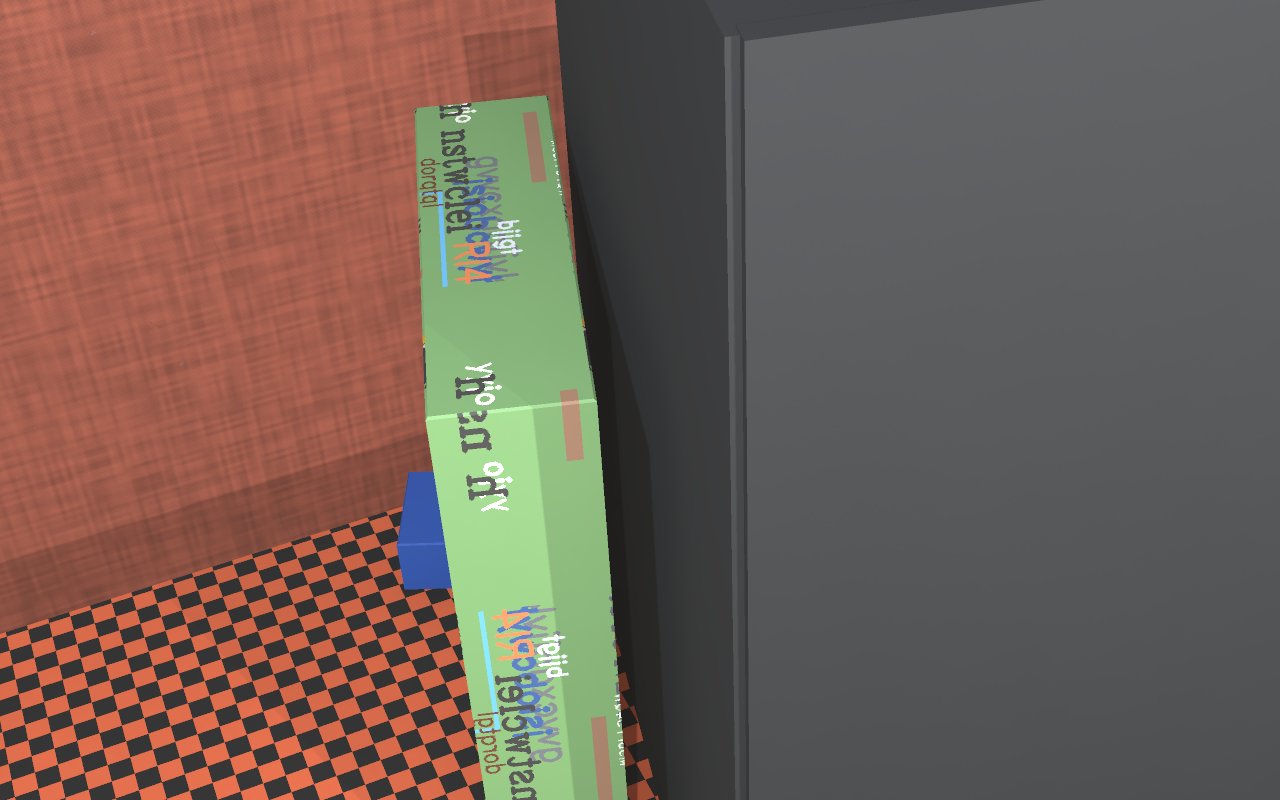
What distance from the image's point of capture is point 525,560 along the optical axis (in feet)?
1.880

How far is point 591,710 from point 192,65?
547 mm

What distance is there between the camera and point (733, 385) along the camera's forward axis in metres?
0.437

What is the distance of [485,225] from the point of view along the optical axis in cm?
61.3

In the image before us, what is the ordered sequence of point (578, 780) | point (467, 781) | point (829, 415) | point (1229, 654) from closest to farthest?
1. point (829, 415)
2. point (1229, 654)
3. point (578, 780)
4. point (467, 781)

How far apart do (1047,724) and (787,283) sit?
20.4cm

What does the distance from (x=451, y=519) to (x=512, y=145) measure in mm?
167

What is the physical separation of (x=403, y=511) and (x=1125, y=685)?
43.8 cm

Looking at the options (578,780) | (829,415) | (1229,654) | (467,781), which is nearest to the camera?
(829,415)

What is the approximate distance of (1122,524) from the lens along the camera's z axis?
49.2cm

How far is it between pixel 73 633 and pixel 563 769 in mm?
342

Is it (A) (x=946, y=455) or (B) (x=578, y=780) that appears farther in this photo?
(B) (x=578, y=780)

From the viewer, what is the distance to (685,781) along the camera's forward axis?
2.175ft

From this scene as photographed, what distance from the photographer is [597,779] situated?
64.8 cm

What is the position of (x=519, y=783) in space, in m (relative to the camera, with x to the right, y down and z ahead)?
(-0.045, 0.143, 0.644)

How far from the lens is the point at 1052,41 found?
0.388 metres

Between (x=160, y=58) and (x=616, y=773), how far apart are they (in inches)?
21.77

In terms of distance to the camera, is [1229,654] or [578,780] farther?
[578,780]

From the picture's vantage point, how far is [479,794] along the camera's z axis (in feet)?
2.557

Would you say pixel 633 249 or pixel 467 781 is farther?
pixel 467 781

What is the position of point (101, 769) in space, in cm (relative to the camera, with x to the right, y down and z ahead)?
(-24.9, 17.1, 80.0)

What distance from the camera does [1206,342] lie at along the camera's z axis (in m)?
0.455

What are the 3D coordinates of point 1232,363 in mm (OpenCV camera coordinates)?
(158, -10, 462)
